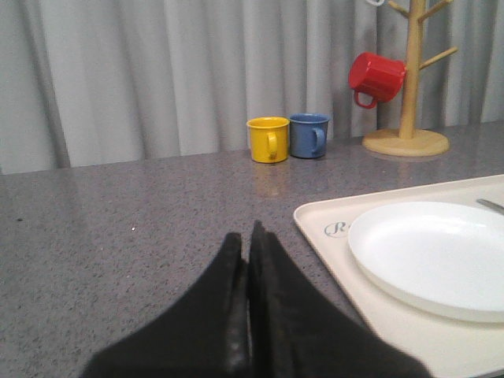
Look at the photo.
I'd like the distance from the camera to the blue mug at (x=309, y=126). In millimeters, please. 671 millimeters
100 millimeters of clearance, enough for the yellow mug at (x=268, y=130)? yes
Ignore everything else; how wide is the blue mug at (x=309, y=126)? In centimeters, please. 6.7 centimeters
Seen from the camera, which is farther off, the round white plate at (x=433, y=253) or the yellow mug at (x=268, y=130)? the yellow mug
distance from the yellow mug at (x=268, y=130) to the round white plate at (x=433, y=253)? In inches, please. 13.5 inches
